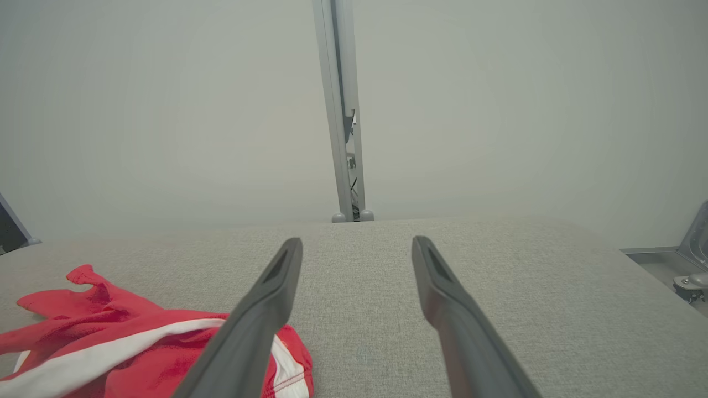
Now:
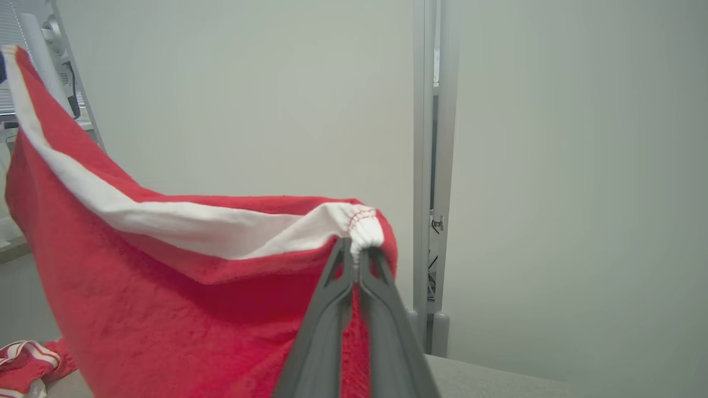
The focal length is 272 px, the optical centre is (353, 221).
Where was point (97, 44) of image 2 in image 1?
out of view
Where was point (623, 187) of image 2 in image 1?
[490, 62]
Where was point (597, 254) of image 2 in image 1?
[477, 125]
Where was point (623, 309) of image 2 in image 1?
[500, 170]
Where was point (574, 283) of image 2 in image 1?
[464, 155]
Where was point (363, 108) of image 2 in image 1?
out of view
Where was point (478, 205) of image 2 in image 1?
[383, 93]
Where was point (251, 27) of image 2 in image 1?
out of view
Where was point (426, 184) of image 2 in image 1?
[334, 77]
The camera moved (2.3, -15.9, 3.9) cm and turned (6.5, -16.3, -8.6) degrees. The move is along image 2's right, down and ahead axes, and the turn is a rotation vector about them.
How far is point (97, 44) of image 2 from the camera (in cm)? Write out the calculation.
Same point in image 1: out of view, so can't triangulate
Estimated depth ≈ 72.3 cm
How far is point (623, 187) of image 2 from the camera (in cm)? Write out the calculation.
Same point in image 1: (490, 62)
Lens distortion: too large to triangulate
Estimated depth ≈ 44.0 cm
